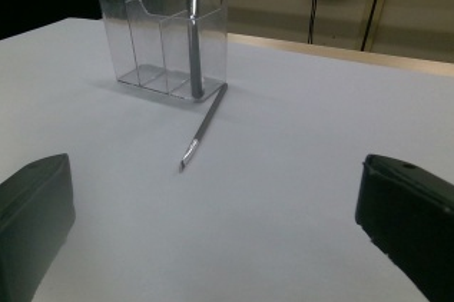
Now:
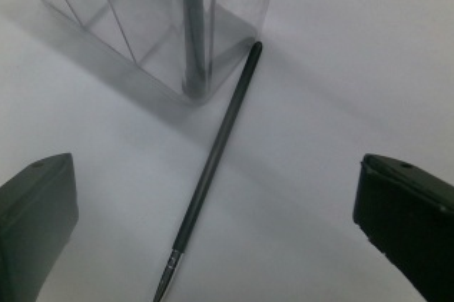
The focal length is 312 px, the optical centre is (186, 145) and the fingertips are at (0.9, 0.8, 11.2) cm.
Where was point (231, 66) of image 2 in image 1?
[211, 92]
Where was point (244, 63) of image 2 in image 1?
[217, 92]
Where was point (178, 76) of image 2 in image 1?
[189, 90]
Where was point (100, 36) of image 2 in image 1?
[151, 87]
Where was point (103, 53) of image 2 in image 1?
[151, 95]
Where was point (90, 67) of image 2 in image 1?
[144, 99]
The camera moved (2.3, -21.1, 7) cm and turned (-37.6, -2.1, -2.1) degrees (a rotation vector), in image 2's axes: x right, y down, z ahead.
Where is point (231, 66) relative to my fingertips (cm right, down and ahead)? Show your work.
Same point in image 1: (211, 92)
Lens distortion: small
With the camera's turn undone = (211, 92) rotated by (37.6, 2.1, 2.1) degrees = (245, -191)
Disparity in y = -191 - 66 = -257 px
Pixels from centre = -191 - 145 = -336 px
Depth = (focal length · move down - pixels from centre · move ahead) / disparity = (312 · (-21.1) - (-336) · 7) / (-257) = (-6583.2 - (-2352)) / (-257) = -4231.2 / (-257) = 16.5 cm
Right of the camera = (x - centre x) · depth / focal length = (231 - 186) · 16.5 / 312 = 2.4 cm
Down from the camera = (y - centre y) · depth / focal length = (66 - 145) · 16.5 / 312 = -4.2 cm
From the fingertips = (right, down, depth) - fingertips = (2.4, -4.2, 16.5) - (0.9, 0.8, 11.2) = (1.5, -5.0, 5.3) cm
Between the fingers? no
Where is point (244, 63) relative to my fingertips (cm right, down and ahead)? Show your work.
Same point in image 1: (217, 92)
Lens distortion: small
With the camera's turn undone = (217, 92) rotated by (37.6, 2.1, 2.1) degrees = (254, -191)
Disparity in y = -191 - 63 = -254 px
Pixels from centre = -191 - 145 = -336 px
Depth = (focal length · move down - pixels from centre · move ahead) / disparity = (312 · (-21.1) - (-336) · 7) / (-254) = (-6583.2 - (-2352)) / (-254) = -4231.2 / (-254) = 16.7 cm
Right of the camera = (x - centre x) · depth / focal length = (244 - 186) · 16.7 / 312 = 3.1 cm
Down from the camera = (y - centre y) · depth / focal length = (63 - 145) · 16.7 / 312 = -4.4 cm
From the fingertips = (right, down, depth) - fingertips = (3.1, -4.4, 16.7) - (0.9, 0.8, 11.2) = (2.2, -5.2, 5.5) cm
Between the fingers? no
